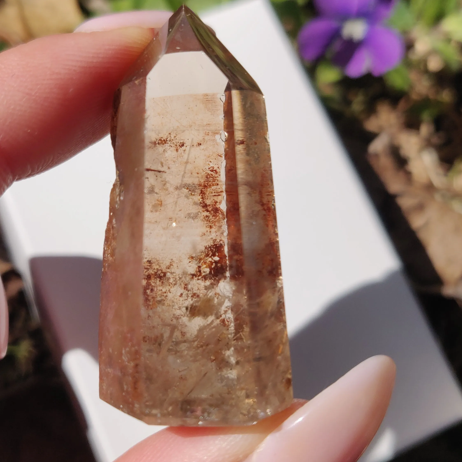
the quartz crystal point near (193, 240) tip-to-tip length (m)	0.054
camera proximity the purple violet flower near (351, 25) vs the quartz crystal point near (193, 240)	quartz crystal point
breadth of the quartz crystal point near (193, 240) (m)	0.022
depth to the white cardboard box near (313, 258) (m)	0.154
Distance (the white cardboard box near (313, 258), the purple violet flower near (351, 25)) (m)	0.050
